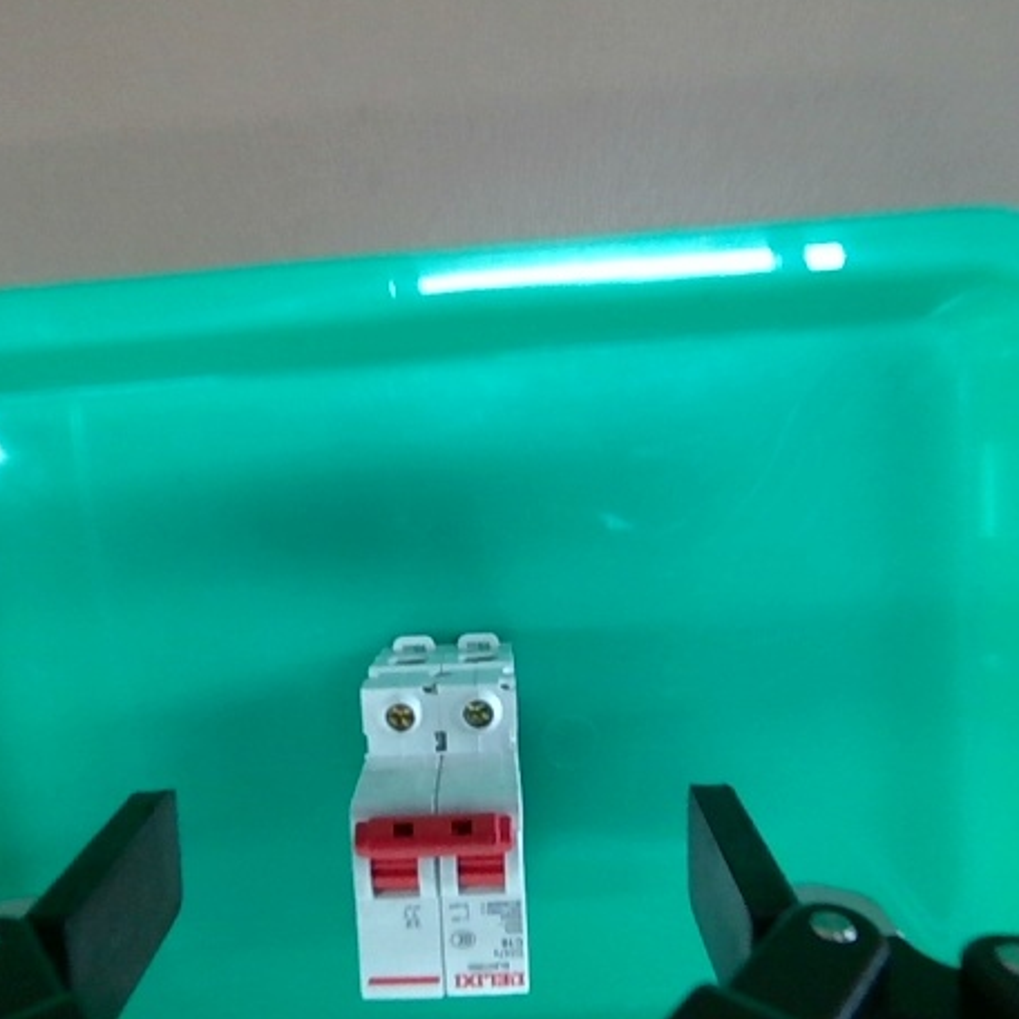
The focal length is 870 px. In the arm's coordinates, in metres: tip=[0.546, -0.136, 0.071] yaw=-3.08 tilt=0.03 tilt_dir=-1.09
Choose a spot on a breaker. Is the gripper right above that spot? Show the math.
Breaker: at (439, 845)
Going straight down, the gripper lands at: (445, 721)
Gap right in the picture ≈ -0.001 m
Gap up in the picture ≈ -0.016 m
Picture right, in the arm's axes = (cos(yaw), sin(yaw)) = (cos(-3.08), sin(-3.08)) = (-0.998, -0.062)
Picture up, in the arm's axes = (-sin(yaw), cos(yaw)) = (0.062, -0.998)
Move = gap right · picture right + gap up · picture up = -0.001 · (-0.998, -0.062) + (-0.016) · (0.062, -0.998) = (0.000, 0.016) m
Target = tip + move = (0.546, -0.136) + (0.000, 0.016) = (0.546, -0.120) m
Distance to move = √(0.000² + 0.016²) = 0.016 m
Lined up (within 0.02 m)? 0.016 < 0.02, so yes
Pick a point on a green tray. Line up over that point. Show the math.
Green tray: at (776, 510)
Going straight down, the gripper lands at: (445, 721)
Gap right in the picture ≈ 0.088 m
Gap up in the picture ≈ 0.046 m
Picture right, in the arm's axes = (cos(yaw), sin(yaw)) = (cos(-3.08), sin(-3.08)) = (-0.998, -0.062)
Picture up, in the arm's axes = (-sin(yaw), cos(yaw)) = (0.062, -0.998)
Move = gap right · picture right + gap up · picture up = 0.088 · (-0.998, -0.062) + 0.046 · (0.062, -0.998) = (-0.085, -0.051) m
Target = tip + move = (0.546, -0.136) + (-0.085, -0.051) = (0.461, -0.187) m
Distance to move = √((-0.085)² + (-0.051)²) = 0.099 m
Lined up before moving (within 0.02 m)? 0.099 ≥ 0.02, so no
